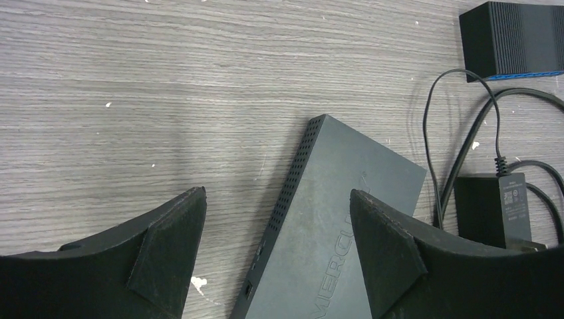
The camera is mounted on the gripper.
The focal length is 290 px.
Input: So how far away from us is the spot at pixel column 20, row 62 in this picture?
[A] 16.1 cm
[B] 11.3 cm
Output: [A] 16.1 cm
Input: So how far away from us is the spot at pixel column 380, row 241 in this picture?
[A] 16.9 cm
[B] 10.5 cm
[C] 6.5 cm
[D] 27.1 cm
Output: [B] 10.5 cm
Input: So how far away from us is the spot at pixel column 315, row 187 in this picture?
[A] 33.8 cm
[B] 59.3 cm
[C] 19.3 cm
Output: [C] 19.3 cm
Input: So how far away from us is the spot at pixel column 394, row 15 in this picture?
[A] 4.8 cm
[B] 8.3 cm
[C] 14.4 cm
[D] 25.0 cm
Output: [D] 25.0 cm
Input: So how far away from us is the spot at pixel column 481, row 149 in this picture?
[A] 56.5 cm
[B] 225.9 cm
[C] 112.9 cm
[D] 28.2 cm
Output: [D] 28.2 cm
Input: So how far away from us is the spot at pixel column 484, row 32 in this picture?
[A] 9.4 cm
[B] 15.6 cm
[C] 25.7 cm
Output: [C] 25.7 cm
Input: Let me check the distance from the spot at pixel column 380, row 241 to the spot at pixel column 394, row 15.
[A] 22.4 cm
[B] 4.9 cm
[C] 10.5 cm
[D] 47.7 cm
Output: [A] 22.4 cm
